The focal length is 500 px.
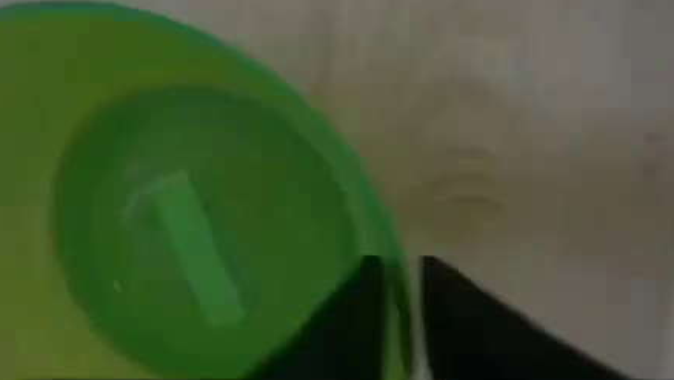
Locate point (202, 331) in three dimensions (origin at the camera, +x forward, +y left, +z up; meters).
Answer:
(0.141, 0.037, -0.040)

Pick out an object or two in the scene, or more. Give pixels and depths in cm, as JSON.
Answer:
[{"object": "green bowl", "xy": [131, 265], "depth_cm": 13.9}]

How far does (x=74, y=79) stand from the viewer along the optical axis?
12.0cm

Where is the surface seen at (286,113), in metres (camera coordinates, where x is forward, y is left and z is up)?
(0.122, 0.012, 0.019)

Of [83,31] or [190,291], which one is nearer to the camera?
[83,31]

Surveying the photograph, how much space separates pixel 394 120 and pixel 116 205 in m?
0.077

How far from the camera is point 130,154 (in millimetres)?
130

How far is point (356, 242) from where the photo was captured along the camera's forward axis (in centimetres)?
12.7

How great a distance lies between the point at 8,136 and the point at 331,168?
0.252 feet

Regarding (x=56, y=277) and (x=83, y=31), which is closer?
(x=83, y=31)

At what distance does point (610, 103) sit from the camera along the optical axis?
0.113 meters

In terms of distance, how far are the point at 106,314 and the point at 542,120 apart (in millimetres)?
127

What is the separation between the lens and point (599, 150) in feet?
0.381

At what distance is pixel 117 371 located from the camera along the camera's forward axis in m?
0.141

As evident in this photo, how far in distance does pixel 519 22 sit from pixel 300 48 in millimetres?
52

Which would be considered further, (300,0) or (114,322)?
(114,322)

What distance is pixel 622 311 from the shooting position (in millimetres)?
124

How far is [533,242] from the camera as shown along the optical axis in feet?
0.406
